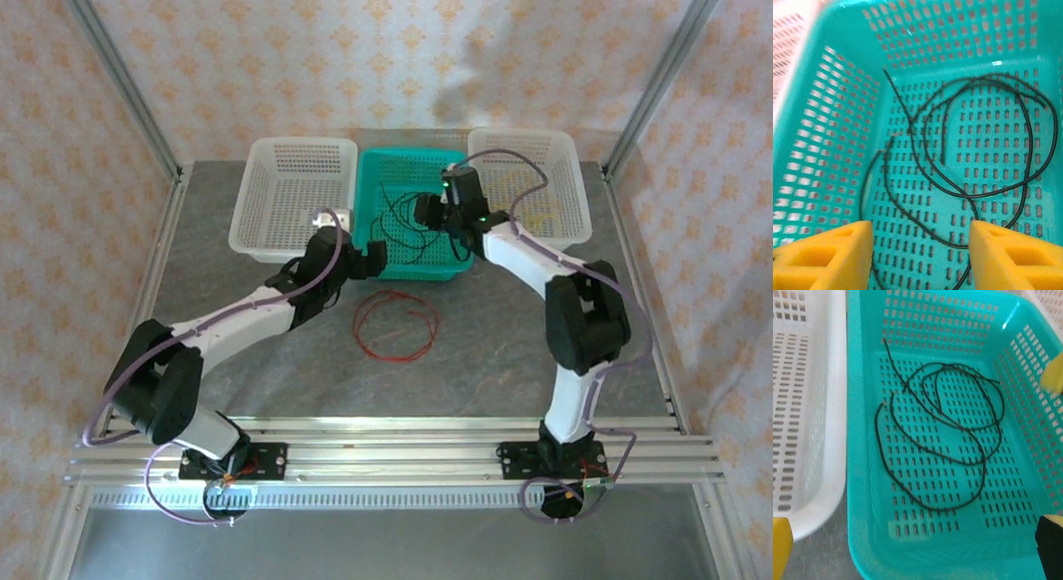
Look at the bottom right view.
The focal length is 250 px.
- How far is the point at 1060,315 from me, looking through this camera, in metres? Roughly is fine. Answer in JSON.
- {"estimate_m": 0.49}
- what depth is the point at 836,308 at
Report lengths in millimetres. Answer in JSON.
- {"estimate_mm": 245}
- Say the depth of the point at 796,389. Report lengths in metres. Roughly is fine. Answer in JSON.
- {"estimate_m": 0.30}
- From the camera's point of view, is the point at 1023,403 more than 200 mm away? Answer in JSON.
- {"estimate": true}
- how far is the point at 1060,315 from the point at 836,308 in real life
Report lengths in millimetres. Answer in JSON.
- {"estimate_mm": 444}
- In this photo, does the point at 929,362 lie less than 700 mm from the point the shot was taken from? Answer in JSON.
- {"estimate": true}
